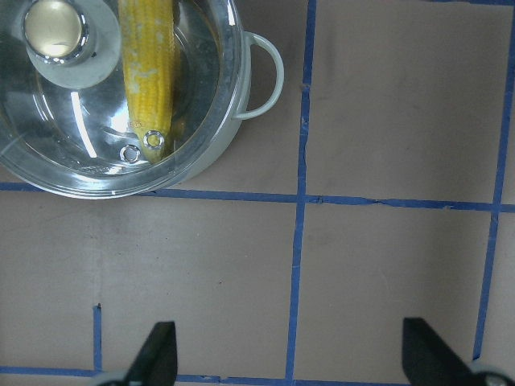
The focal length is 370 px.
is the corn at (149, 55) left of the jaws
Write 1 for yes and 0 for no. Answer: 1
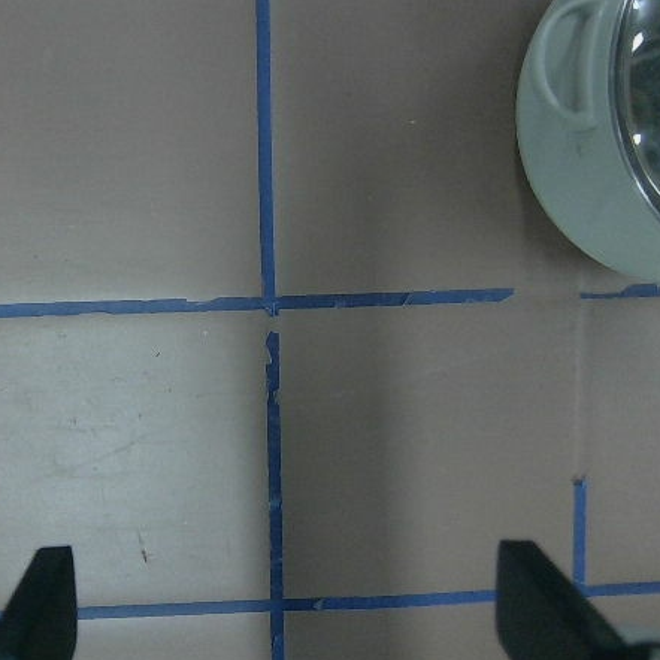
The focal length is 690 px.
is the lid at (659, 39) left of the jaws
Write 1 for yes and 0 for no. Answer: 0
